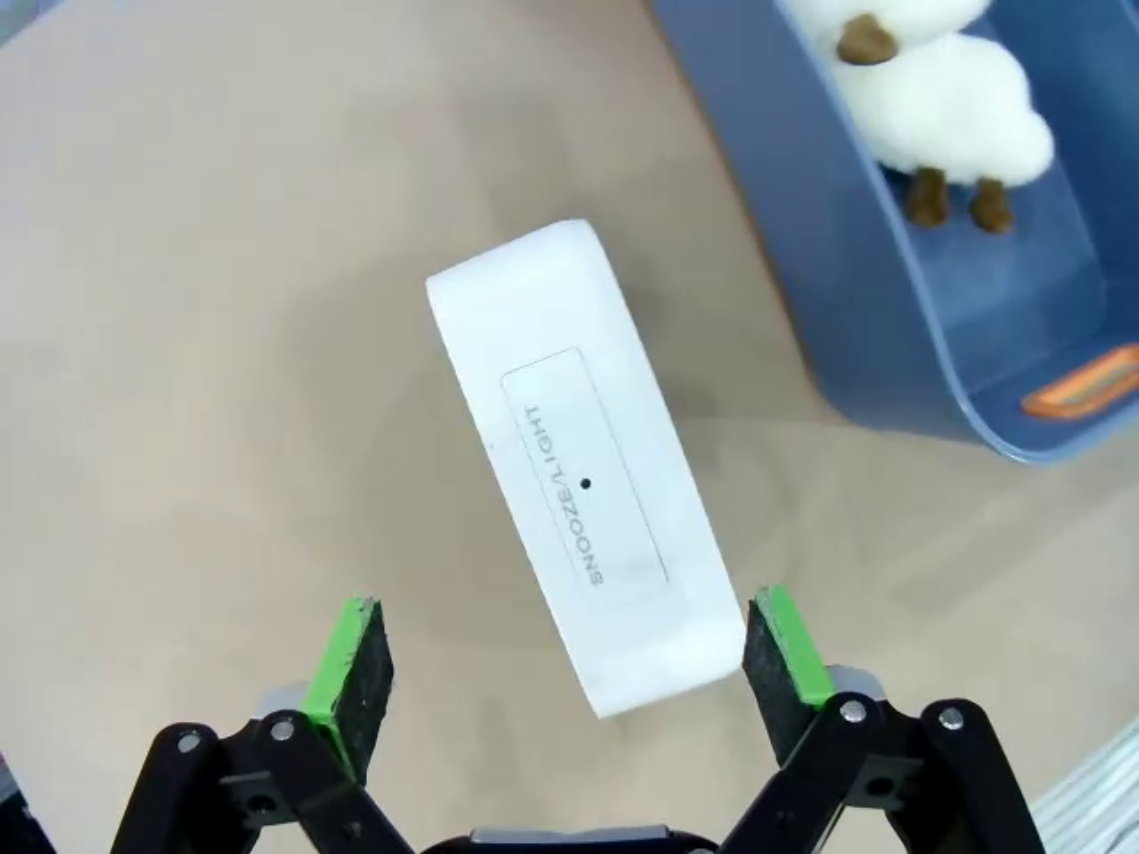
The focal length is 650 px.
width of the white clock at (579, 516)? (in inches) Looks like 1.8 in.
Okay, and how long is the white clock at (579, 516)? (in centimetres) Around 12.9 cm long.
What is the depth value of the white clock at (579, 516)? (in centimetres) Roughly 15.9 cm from the viewpoint.
